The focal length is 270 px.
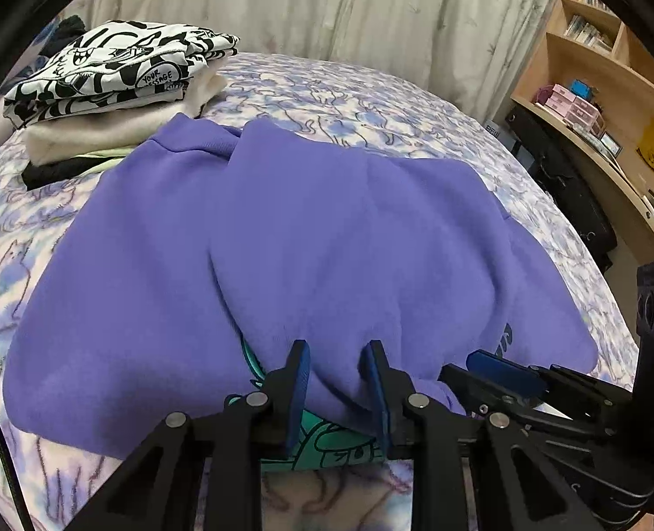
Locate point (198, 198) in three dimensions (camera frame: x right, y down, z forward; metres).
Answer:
(-0.095, -0.051, 0.181)

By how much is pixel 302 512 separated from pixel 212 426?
8.1 centimetres

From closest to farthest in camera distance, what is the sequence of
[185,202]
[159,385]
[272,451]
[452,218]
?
[272,451], [159,385], [185,202], [452,218]

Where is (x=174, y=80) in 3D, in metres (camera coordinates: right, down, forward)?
(-0.163, -0.201, 0.204)

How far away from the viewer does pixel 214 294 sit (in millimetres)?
137

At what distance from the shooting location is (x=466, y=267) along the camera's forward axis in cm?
18.5

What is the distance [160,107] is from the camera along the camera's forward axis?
0.729 feet

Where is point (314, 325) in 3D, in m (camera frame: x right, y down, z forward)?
(-0.006, 0.028, 0.123)

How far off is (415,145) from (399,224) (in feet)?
1.060

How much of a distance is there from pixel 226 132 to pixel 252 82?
358 mm

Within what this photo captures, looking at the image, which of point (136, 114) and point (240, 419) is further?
point (136, 114)

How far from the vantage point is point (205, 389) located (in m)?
0.104

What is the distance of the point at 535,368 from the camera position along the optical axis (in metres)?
0.127

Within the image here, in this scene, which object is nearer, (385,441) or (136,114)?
(385,441)

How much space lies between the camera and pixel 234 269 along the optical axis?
131 millimetres

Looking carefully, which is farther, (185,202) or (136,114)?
(136,114)

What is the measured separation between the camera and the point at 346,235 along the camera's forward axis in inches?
6.34

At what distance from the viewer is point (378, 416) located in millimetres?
75

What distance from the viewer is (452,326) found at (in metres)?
0.155

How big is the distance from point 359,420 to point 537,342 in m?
0.198

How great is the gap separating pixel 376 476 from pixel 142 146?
0.306 meters

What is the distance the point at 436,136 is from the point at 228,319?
0.590 metres

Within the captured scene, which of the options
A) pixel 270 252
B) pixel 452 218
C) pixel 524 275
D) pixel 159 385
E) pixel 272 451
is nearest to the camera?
pixel 272 451
